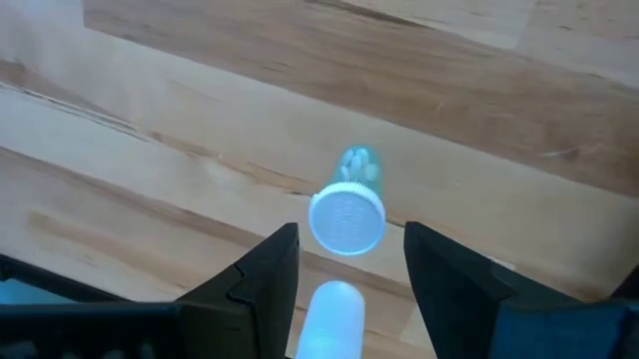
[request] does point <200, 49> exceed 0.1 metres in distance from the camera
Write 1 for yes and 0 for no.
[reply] 1
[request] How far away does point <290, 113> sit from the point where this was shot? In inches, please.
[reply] ~6.4 inches
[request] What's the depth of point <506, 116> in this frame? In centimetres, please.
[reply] ~14.6 centimetres
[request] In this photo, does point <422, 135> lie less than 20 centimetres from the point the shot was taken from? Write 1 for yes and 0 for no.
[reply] 1
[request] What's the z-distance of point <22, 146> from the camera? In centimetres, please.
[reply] ~20.0 centimetres
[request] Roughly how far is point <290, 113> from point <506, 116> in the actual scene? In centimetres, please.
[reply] ~10.2 centimetres
